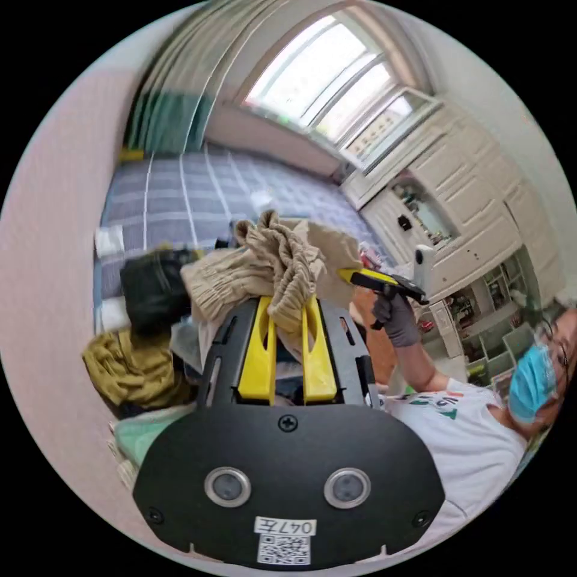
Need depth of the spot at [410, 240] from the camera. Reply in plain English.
The depth of the spot at [410, 240] is 1.93 m.
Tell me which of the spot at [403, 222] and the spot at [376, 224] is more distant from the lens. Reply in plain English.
Looking at the spot at [403, 222] and the spot at [376, 224], the one further back is the spot at [376, 224].
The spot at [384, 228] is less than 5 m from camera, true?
yes
